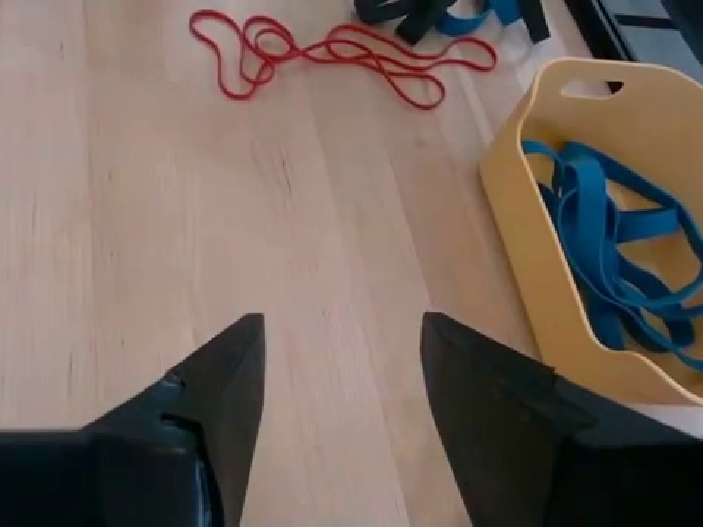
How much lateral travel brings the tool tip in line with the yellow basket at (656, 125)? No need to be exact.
It's 24 cm right.
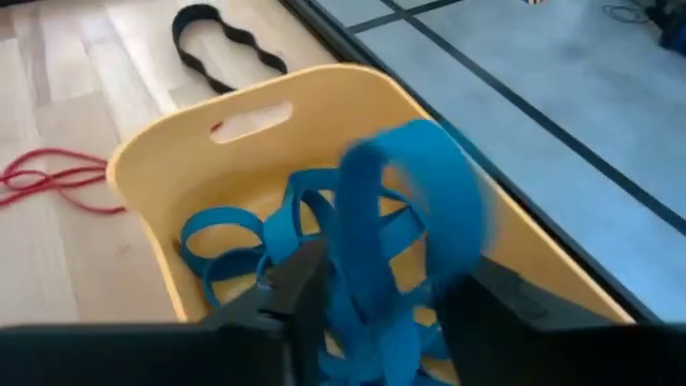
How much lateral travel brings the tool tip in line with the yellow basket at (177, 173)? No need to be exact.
It's 10 cm left.
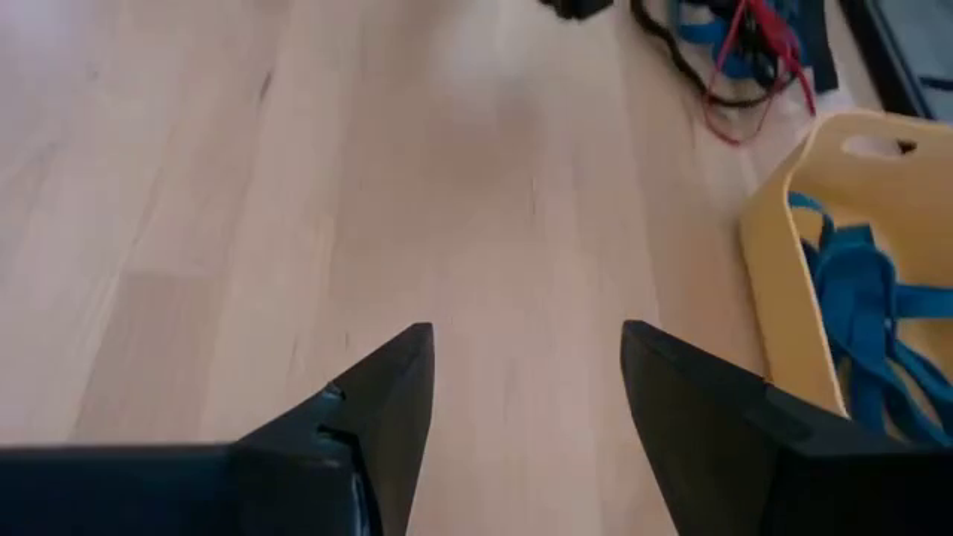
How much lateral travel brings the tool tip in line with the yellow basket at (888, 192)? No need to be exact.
It's 26 cm right.
